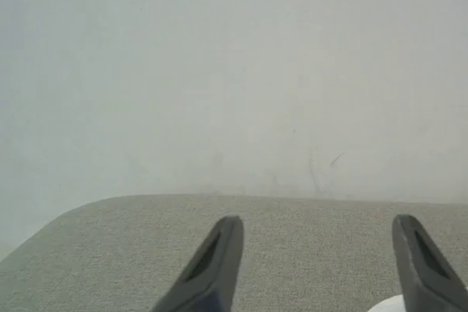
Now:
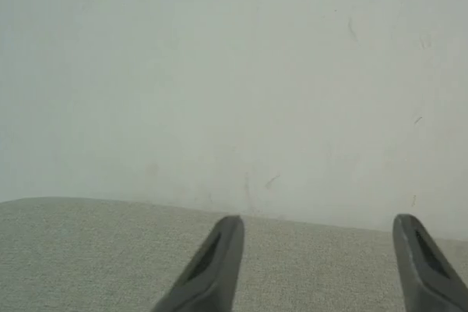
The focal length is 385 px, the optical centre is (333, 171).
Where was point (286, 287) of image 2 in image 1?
[364, 276]
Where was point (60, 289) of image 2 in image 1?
[143, 291]
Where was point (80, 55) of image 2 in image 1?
[136, 54]
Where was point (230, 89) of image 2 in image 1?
[284, 69]
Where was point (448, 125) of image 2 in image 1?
out of view
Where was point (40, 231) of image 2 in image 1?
[120, 232]
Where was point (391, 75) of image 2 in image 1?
[456, 31]
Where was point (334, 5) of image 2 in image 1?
out of view
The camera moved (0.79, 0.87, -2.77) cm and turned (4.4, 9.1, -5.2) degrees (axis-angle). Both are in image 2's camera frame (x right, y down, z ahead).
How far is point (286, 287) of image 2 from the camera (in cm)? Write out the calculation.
In image 1: (364, 276)
Lens distortion: small
With the camera's turn undone = (364, 276) rotated by (-4.4, -9.1, 5.2) degrees = (291, 308)
Shift in y = 308 − 287 = 21 px
Pixels from centre = 308 − 171 = 137 px
Depth = (focal length × move down − pixels from centre × move ahead) ÷ shift = (385 × 0.87 − 137 × (-2.77)) ÷ 21 = (334.95 − (-379.49)) ÷ 21 = 714.44 ÷ 21 = 34.0 cm
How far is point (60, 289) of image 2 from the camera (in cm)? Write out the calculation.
In image 1: (143, 291)
Lens distortion: too large to triangulate
Estimated depth ≈ 29.6 cm
